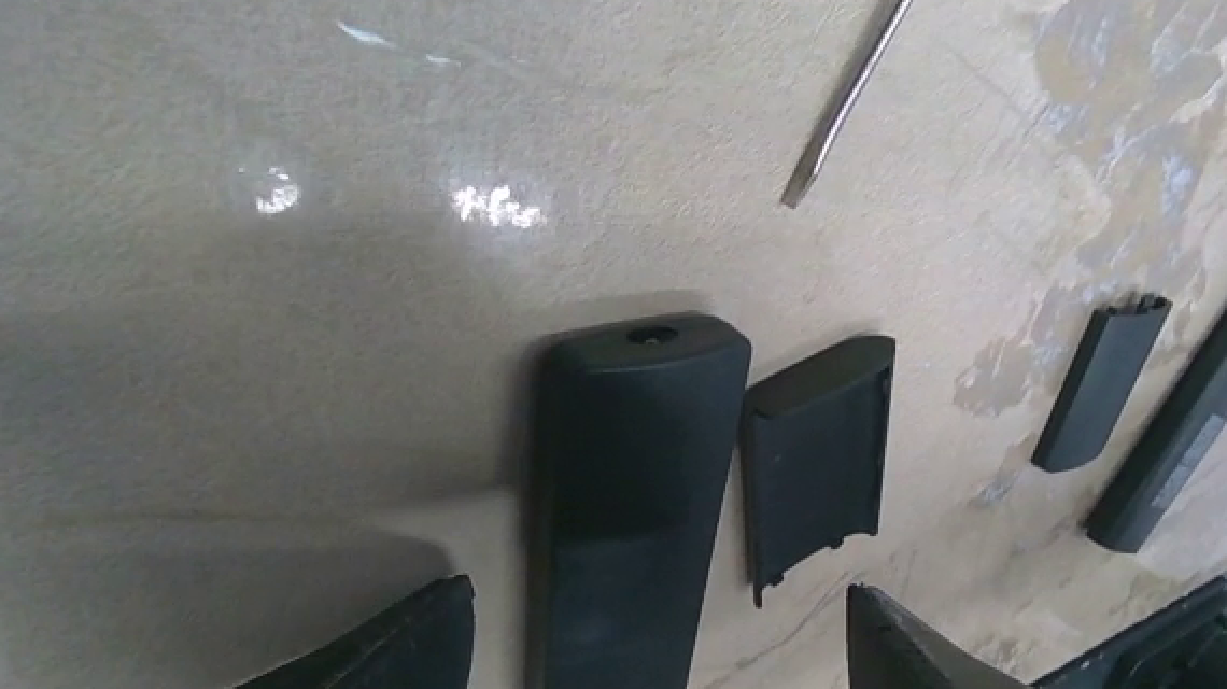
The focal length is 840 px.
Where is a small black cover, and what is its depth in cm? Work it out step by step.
Pixel: (1116, 343)
Edge pixels: (1057, 471), (1134, 305)
Span in the image = √((1134 − 1057)² + (471 − 305)²) = 183 px
Actual span ≈ 5.7 cm
Depth = focal length × actual span ÷ span in the image = 840 × 5.7 ÷ 183 = 26.2 cm
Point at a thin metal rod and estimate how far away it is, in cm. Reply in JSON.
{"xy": [814, 153], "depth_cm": 14.9}
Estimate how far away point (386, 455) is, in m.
0.13
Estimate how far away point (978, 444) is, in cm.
24.4
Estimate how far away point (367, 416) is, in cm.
12.5
